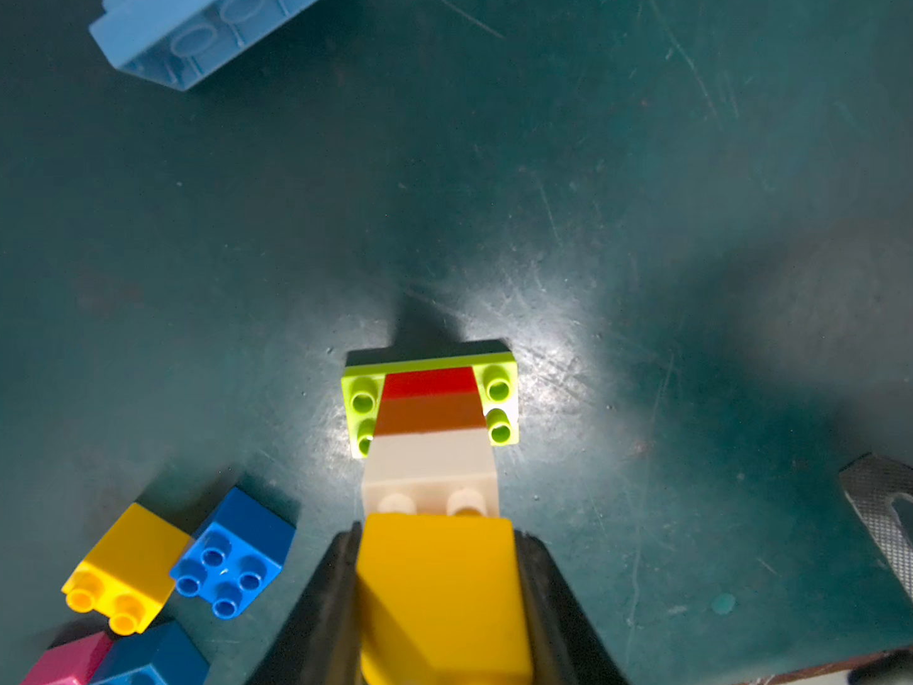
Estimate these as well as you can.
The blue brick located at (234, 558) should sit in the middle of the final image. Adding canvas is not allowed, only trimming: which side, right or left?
right
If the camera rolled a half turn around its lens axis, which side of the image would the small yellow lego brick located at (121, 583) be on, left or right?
right
